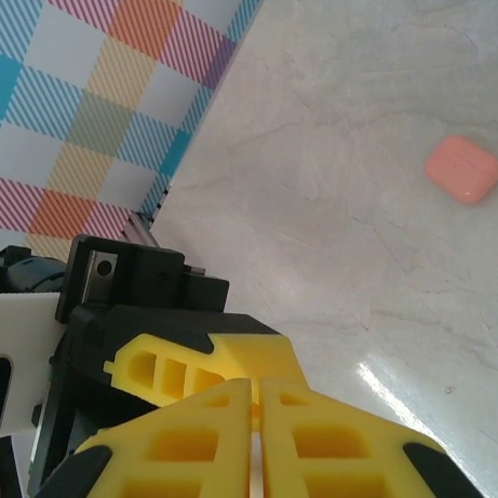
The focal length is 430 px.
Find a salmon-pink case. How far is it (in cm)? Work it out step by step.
Location: (462, 169)
Endpoints: (435, 147), (491, 189)
Apparent size = √((491 − 435)² + (189 − 147)²) = 70 px
True size ≈ 5.9 cm
Depth = focal length × true size / apparent size = 430 × 5.9 / 70 = 36.2 cm
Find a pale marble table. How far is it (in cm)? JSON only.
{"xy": [362, 110], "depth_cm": 45.8}
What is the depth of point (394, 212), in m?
0.410
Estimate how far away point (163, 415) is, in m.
0.073
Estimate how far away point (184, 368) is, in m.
0.127
